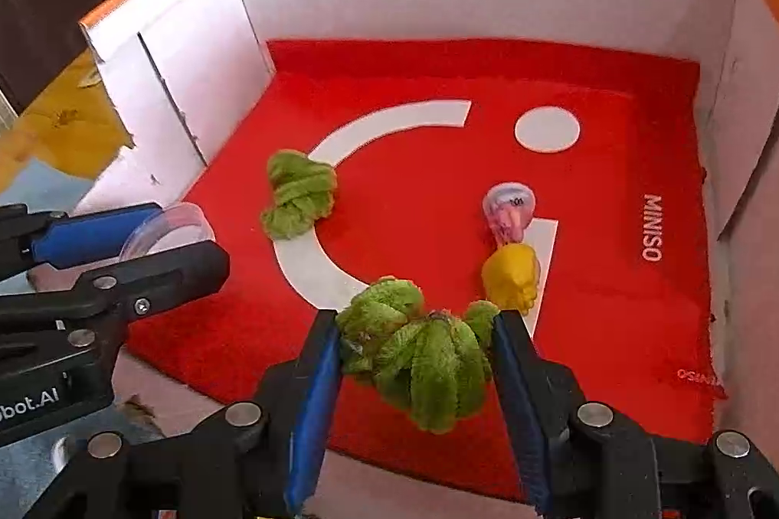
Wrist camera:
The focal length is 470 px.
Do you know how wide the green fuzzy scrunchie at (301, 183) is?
2.6 cm
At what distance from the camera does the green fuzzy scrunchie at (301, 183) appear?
19.5 cm
